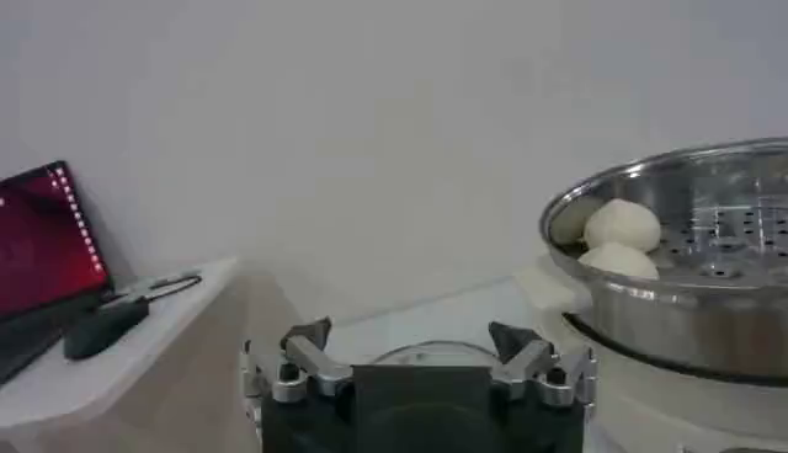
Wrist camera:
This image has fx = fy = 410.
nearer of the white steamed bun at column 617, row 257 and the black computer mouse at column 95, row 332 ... the white steamed bun
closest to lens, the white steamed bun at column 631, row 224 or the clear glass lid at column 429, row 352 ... the white steamed bun
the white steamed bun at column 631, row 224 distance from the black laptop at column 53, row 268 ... 95.6 cm
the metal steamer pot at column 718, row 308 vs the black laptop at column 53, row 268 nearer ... the metal steamer pot
